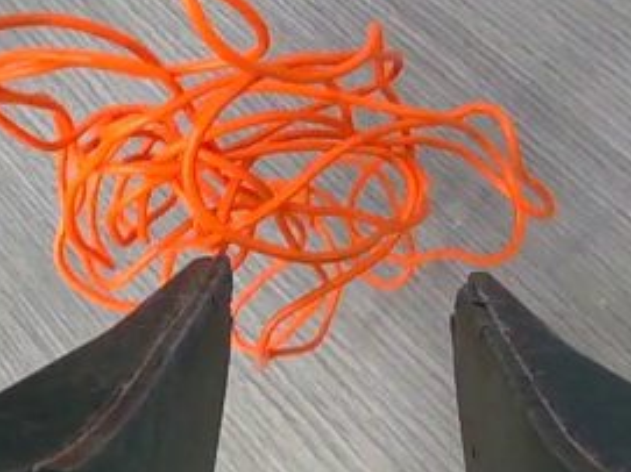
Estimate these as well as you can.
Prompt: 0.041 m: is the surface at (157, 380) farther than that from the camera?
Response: Yes.

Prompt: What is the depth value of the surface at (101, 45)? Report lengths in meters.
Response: 0.301

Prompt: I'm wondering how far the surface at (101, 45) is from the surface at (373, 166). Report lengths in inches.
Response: 4.4

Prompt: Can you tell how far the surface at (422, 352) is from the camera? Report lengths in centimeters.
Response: 24.6

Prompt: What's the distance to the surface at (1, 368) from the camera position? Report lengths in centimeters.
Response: 30.0

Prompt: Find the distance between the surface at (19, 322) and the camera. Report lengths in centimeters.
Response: 30.0

